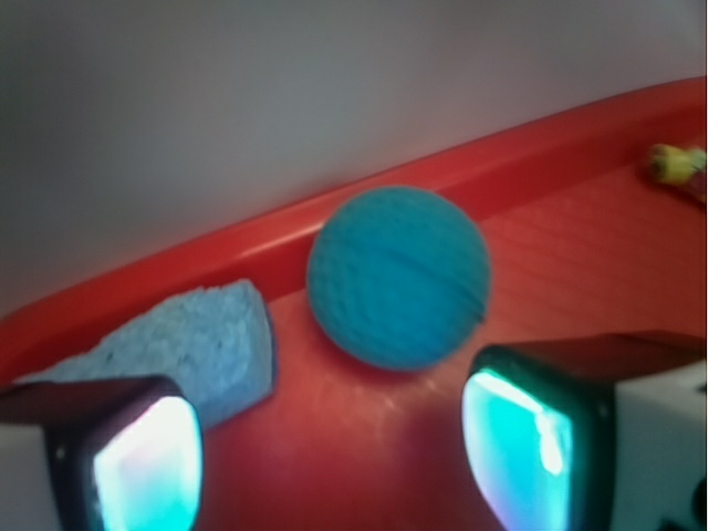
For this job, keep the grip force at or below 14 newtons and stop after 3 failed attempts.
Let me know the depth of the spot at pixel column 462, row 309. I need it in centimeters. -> It's about 7.2 centimeters away.
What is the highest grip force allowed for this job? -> The highest grip force allowed is 14 newtons.
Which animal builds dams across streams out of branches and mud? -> Beavers build dams across streams out of branches and mud.
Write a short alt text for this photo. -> Gripper above items in a red tray
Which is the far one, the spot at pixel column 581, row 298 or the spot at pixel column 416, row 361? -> The spot at pixel column 581, row 298, it's more distant.
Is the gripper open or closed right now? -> Open, with its fingers apart
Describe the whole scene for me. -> A red tray with a raised rim holds a teal ball with a dimpled surface and a pale blue, sponge-like block. Part of a small yellow object shows at the right edge, and a plain grey surface lies beyond the tray. Two gripper fingers with brightly glowing pads reach in from the bottom.
